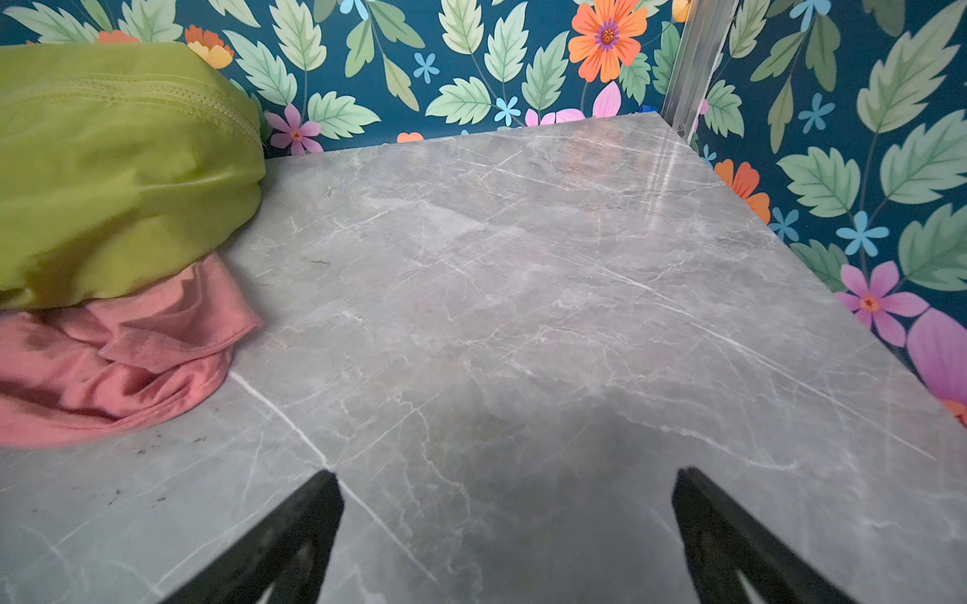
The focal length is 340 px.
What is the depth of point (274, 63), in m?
0.355
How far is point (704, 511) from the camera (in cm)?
7.8
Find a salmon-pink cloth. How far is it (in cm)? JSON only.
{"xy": [132, 380], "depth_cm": 18.4}
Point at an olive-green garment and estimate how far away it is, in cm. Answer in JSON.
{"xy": [132, 164], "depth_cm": 22.7}
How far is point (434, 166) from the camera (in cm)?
35.4
